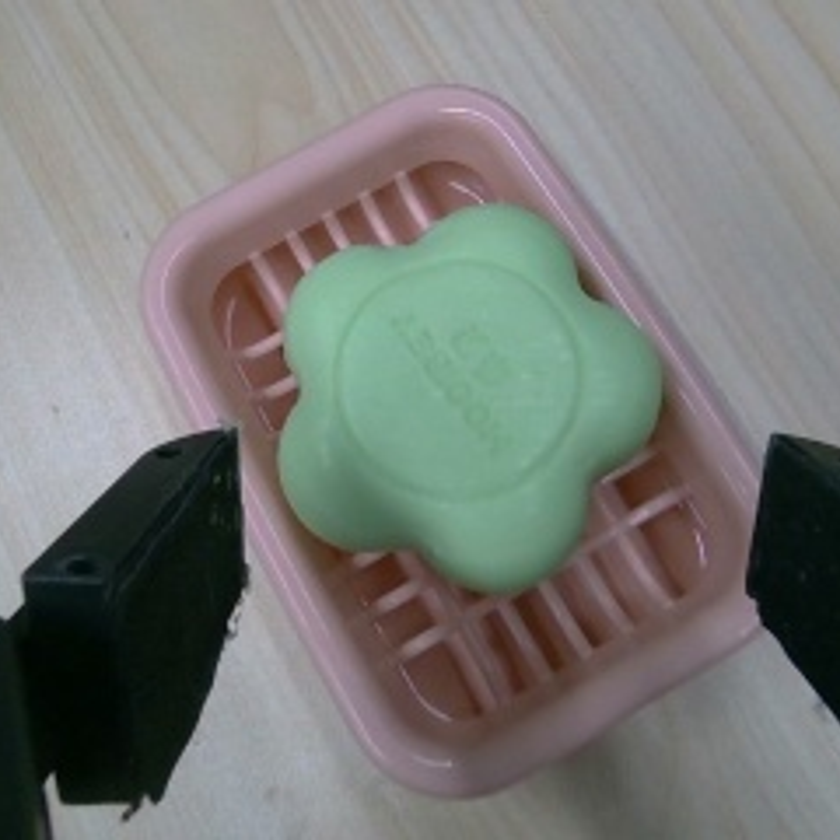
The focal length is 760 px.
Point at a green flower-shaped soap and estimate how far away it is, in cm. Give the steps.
Location: (477, 376)
Edges: (285, 332), (639, 443)
Size in the image = √((639 − 285)² + (443 − 332)²) = 371 px
Physical size ≈ 6.0 cm
Depth = focal length × physical size ÷ size in the image = 760 × 6.0 ÷ 371 = 12.3 cm
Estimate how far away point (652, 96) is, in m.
0.183
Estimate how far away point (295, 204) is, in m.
0.149
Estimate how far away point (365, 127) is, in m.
0.150
